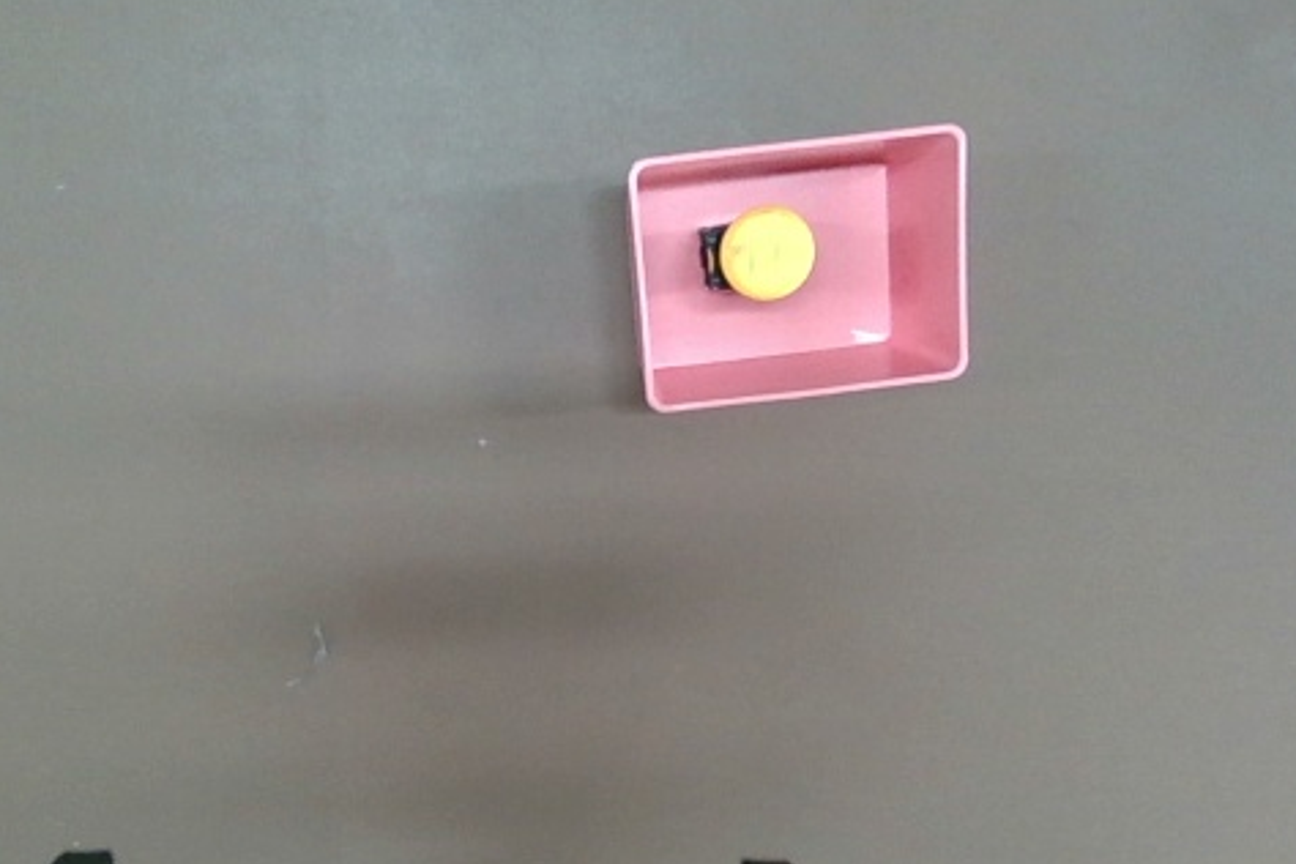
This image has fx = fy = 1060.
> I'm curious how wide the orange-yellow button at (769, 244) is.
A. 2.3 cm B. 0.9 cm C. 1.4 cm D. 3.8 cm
D
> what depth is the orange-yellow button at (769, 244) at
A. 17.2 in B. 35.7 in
A
